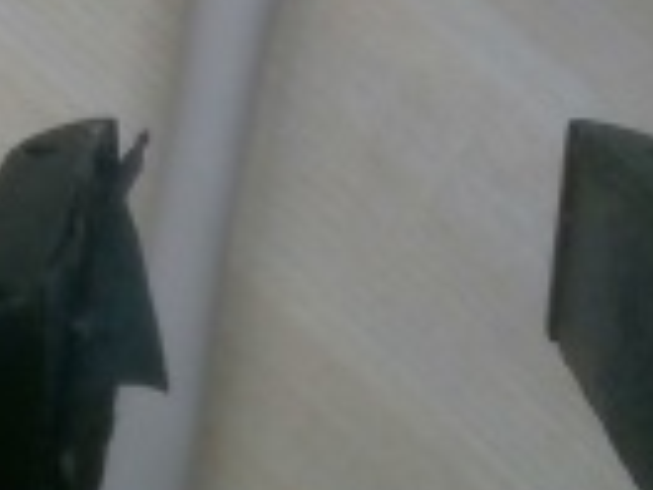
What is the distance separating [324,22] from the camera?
0.191 metres

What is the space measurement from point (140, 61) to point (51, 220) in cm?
11.0

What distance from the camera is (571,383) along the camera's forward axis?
0.191m

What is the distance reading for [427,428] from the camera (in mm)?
189

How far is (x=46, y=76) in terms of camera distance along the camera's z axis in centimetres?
18.6

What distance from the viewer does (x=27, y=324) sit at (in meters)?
0.072

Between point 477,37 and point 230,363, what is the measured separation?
0.072 metres

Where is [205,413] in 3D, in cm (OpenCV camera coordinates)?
(-2.1, 2.8, 18.3)

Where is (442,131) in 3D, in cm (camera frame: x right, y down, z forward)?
(2.0, -2.0, 19.2)

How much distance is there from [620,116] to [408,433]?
6.7 cm

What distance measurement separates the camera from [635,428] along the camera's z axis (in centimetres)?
9.0

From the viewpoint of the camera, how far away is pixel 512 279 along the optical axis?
0.192m

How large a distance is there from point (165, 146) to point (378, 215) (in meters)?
0.039

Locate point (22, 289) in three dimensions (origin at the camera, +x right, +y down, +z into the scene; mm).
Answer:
(-21, 3, 73)

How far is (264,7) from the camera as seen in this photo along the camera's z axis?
188 millimetres

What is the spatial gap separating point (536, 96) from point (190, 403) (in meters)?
0.081

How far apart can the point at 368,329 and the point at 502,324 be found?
0.023m

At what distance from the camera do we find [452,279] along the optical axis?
19.1 centimetres
